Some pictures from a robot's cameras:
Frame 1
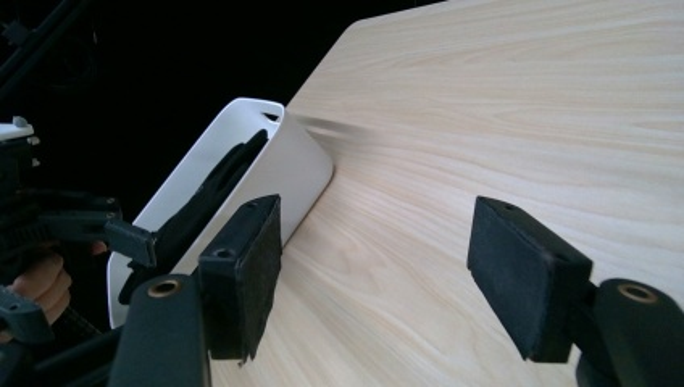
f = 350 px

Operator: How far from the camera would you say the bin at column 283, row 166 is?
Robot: 354 mm
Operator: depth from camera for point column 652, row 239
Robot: 190 mm
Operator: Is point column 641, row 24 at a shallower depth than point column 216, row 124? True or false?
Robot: true
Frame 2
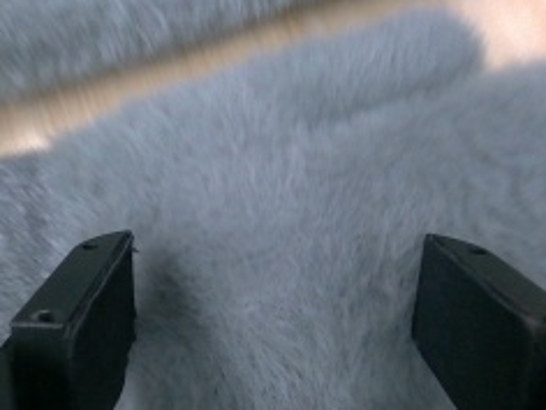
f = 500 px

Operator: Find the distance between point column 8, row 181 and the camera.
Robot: 107 mm
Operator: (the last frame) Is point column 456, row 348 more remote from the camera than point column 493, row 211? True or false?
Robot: false
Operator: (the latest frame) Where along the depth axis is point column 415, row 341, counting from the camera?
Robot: 105 mm
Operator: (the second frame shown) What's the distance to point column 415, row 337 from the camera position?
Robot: 105 mm
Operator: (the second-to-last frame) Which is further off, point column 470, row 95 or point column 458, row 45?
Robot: point column 458, row 45
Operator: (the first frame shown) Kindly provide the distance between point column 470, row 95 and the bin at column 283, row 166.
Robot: 196 mm
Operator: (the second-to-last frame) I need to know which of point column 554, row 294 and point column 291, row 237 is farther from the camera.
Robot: point column 291, row 237
